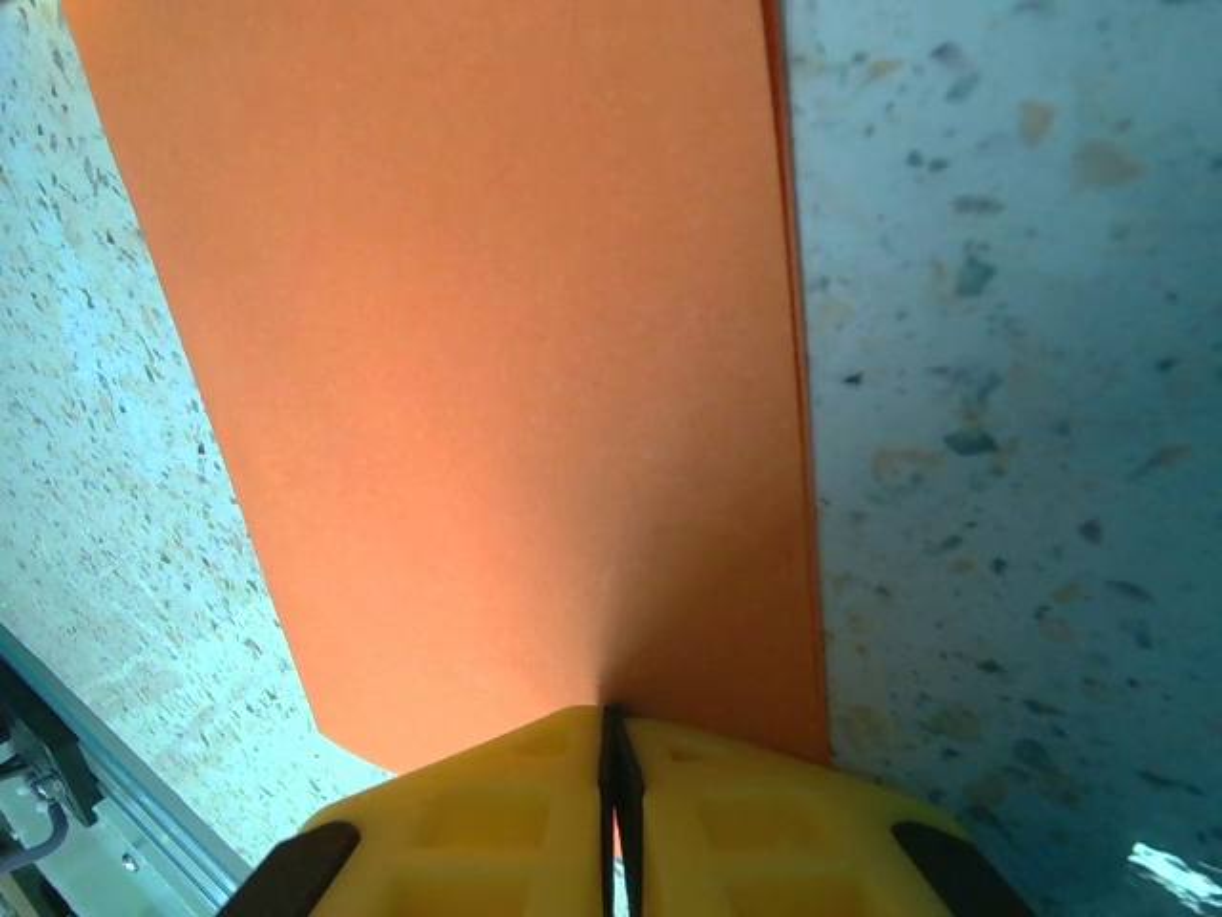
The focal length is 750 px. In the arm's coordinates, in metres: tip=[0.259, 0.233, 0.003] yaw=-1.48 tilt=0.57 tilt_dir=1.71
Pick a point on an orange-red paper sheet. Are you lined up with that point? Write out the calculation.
Orange-red paper sheet: pixel (472, 247)
Going straight down, the gripper lands at: (624, 743)
Error right in the picture ~ -0.016 m
Error up in the picture ~ 0.060 m
Picture right, in the arm's axes = (cos(yaw), sin(yaw)) = (cos(-1.48), sin(-1.48)) = (0.091, -0.996)
Picture up, in the arm's axes = (-sin(yaw), cos(yaw)) = (0.996, 0.091)
Move = error right * picture right + error up * picture up = -0.016 * (0.091, -0.996) + 0.060 * (0.996, 0.091) = (0.058, 0.021) m
Target = tip + move = (0.259, 0.233) + (0.058, 0.021) = (0.317, 0.254) m
Distance to move = sqrt(0.058**2 + 0.021**2) = 0.062 m
Lined up (within 0.02 m)? 0.062 >= 0.02, so no
